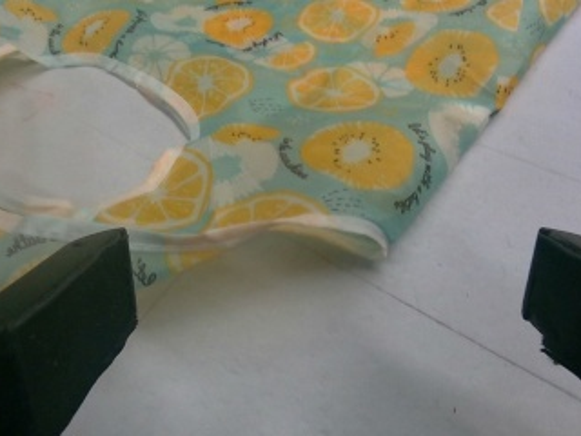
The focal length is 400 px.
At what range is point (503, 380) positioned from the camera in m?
0.135

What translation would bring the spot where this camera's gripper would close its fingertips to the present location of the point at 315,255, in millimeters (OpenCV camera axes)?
(1, 9, 55)

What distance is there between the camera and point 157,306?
0.160 m

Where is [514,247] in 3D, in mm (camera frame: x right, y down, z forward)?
(93, 12, 162)

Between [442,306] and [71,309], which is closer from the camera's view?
[71,309]

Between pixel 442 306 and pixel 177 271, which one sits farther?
pixel 442 306

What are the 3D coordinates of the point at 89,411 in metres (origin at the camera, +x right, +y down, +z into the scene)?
(-0.071, 0.069, 0.139)

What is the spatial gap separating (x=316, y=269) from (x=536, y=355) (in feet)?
0.278

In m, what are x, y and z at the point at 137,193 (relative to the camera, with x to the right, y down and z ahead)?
(-0.063, -0.010, 0.162)

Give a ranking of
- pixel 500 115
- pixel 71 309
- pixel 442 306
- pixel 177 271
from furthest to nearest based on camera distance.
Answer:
pixel 500 115
pixel 442 306
pixel 177 271
pixel 71 309

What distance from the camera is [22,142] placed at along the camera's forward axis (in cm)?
21.9

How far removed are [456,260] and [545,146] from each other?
0.082 m

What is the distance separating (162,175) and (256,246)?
0.165 ft

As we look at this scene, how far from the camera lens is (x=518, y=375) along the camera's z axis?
0.445ft

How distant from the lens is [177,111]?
210 millimetres

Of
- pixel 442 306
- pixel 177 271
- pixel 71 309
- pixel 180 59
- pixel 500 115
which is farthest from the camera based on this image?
pixel 180 59

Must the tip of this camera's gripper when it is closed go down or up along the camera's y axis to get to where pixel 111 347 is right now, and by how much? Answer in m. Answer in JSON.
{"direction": "down", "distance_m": 0.020}

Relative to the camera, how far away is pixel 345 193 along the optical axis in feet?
0.485

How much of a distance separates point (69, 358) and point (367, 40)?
0.234m

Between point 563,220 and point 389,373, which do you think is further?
point 563,220

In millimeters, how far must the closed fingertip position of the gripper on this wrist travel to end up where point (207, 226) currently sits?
51

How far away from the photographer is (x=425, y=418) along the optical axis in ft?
0.428

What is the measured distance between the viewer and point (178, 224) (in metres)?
0.147

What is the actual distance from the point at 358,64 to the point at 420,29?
4.5 cm

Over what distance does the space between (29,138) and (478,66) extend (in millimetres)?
251

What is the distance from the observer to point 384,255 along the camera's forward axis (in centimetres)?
15.0

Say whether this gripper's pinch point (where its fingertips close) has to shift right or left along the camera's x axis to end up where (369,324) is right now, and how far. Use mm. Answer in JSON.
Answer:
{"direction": "right", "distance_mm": 21}
